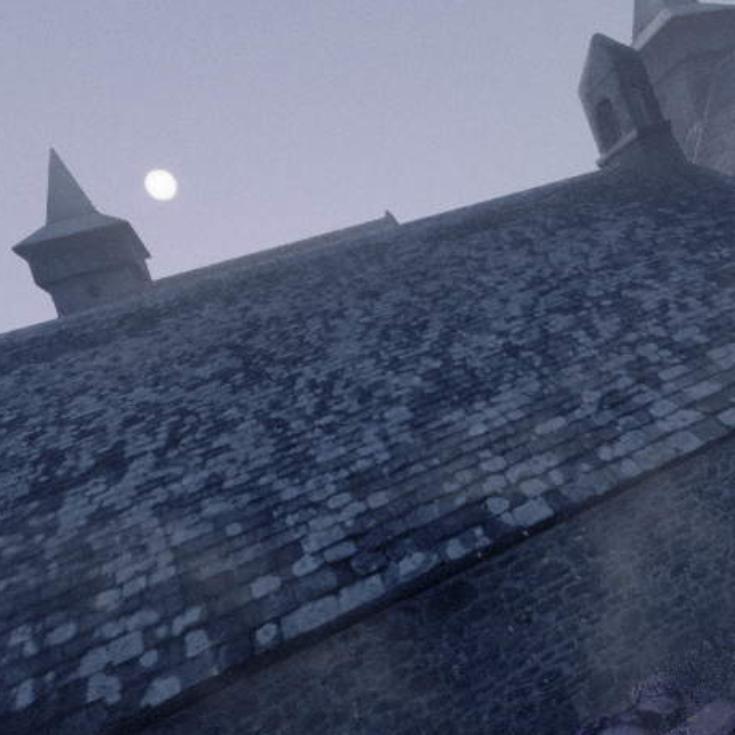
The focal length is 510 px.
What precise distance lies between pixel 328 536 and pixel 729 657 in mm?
5530

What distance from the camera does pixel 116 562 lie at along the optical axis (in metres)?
7.15

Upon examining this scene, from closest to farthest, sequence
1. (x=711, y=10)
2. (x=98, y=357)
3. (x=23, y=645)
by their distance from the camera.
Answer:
1. (x=23, y=645)
2. (x=98, y=357)
3. (x=711, y=10)

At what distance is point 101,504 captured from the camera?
7.96 meters

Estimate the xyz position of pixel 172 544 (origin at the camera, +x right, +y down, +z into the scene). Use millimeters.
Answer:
(-2606, 2413, 7232)

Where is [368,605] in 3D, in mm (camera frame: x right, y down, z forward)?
(33, 2862, 6165)

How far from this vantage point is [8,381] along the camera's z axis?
11.0 meters

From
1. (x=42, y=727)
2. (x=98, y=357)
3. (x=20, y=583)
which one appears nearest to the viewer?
(x=42, y=727)

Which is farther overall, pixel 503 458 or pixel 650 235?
pixel 650 235

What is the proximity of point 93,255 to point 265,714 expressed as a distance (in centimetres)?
2154

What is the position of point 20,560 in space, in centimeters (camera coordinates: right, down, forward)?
(-466, 263, 742)

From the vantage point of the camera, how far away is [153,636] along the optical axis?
6324mm

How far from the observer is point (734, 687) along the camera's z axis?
5941 mm

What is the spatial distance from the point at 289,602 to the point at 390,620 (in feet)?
4.16

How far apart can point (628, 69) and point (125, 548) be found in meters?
17.4

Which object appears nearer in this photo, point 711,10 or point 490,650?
point 490,650

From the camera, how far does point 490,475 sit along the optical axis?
7.33 m

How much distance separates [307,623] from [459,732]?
2476 mm

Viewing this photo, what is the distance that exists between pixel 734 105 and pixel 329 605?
936 inches

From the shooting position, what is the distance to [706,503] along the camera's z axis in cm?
733

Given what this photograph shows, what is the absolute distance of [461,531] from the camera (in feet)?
22.1

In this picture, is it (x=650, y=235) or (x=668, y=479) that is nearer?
(x=668, y=479)

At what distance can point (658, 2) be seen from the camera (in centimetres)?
2181
